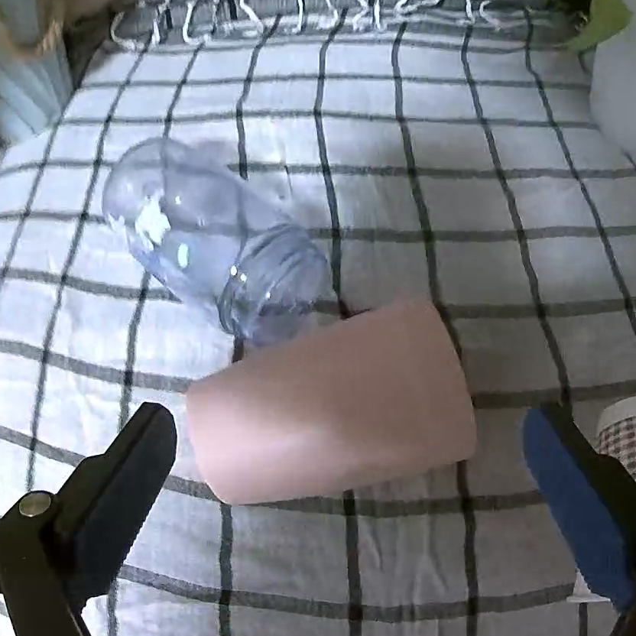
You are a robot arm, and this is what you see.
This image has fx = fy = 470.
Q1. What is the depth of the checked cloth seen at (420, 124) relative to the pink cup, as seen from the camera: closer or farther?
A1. farther

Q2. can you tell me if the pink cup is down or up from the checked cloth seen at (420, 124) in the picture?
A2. down

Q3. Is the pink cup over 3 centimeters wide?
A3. Yes.

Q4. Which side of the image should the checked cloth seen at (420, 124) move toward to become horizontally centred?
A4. left

